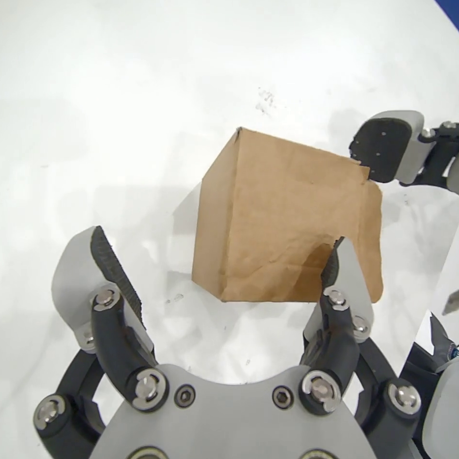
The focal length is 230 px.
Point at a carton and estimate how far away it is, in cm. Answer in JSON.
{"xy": [279, 203], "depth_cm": 11.3}
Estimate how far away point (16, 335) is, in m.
0.137
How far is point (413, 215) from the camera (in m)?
0.257
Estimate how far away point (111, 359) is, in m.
0.062
